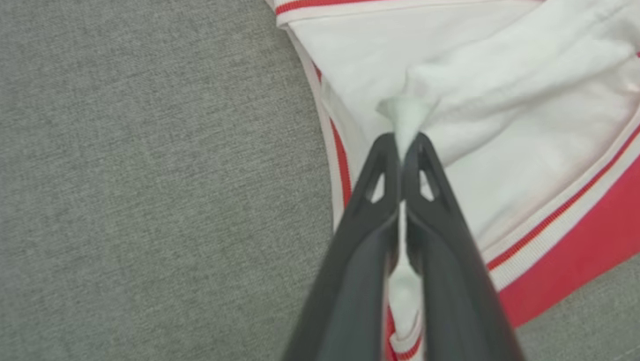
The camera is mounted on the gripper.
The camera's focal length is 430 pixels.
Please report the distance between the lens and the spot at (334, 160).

17.0 centimeters

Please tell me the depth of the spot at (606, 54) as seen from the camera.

15.7 centimeters

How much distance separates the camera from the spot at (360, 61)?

15.8 centimeters

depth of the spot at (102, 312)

17.0 centimeters

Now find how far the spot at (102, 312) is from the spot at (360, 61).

12.9 centimeters

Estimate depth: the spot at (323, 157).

17.1 centimeters

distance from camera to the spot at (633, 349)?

17.1 centimeters

